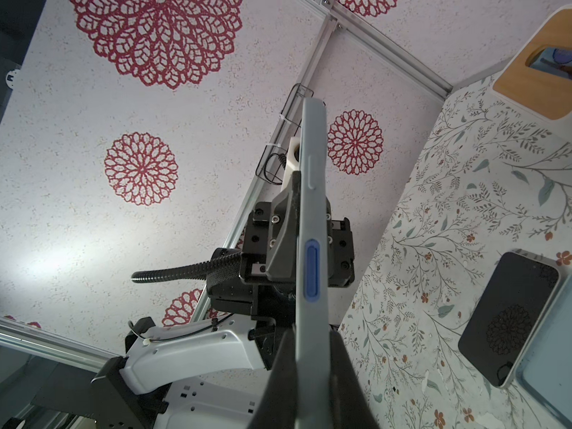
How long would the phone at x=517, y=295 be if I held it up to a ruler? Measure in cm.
It's 15.2 centimeters long.
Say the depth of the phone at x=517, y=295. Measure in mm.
296 millimeters or so.
